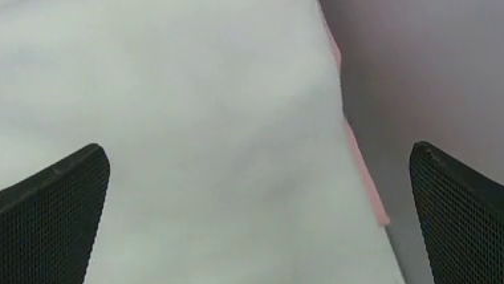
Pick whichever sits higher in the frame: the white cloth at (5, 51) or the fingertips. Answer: the white cloth at (5, 51)
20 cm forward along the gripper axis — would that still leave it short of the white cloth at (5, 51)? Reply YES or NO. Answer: NO
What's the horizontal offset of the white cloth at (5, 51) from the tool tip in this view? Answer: left 0.130 m
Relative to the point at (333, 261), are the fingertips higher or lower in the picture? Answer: higher
